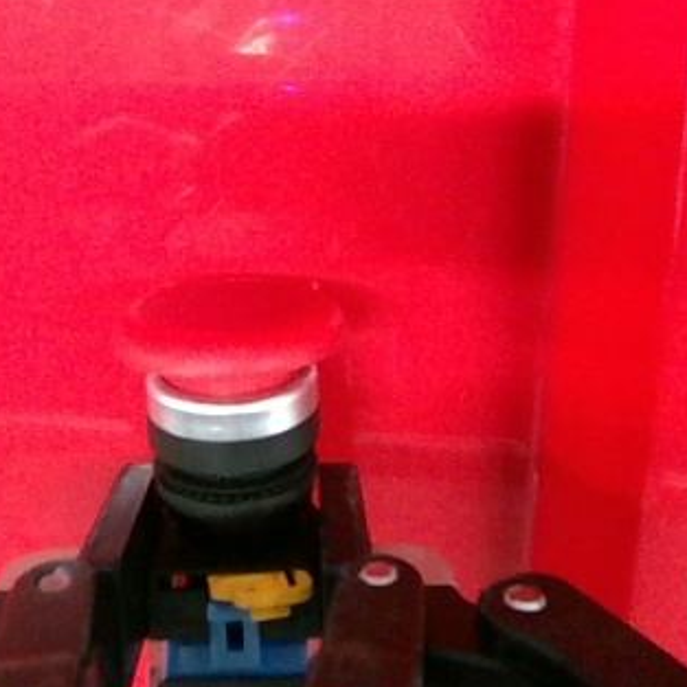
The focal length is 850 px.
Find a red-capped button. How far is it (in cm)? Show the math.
Position in the image: (227, 334)
Endpoints: (124, 335), (339, 335)
Size in the image = 339 − 124 = 215 px
Physical size ≈ 3.6 cm
Distance = focal length × physical size ÷ size in the image = 850 × 3.6 ÷ 215 = 14.2 cm
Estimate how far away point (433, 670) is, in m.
0.107
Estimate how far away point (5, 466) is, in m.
0.175
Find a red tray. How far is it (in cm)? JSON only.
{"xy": [27, 12], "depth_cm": 14.9}
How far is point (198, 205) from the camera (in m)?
0.159
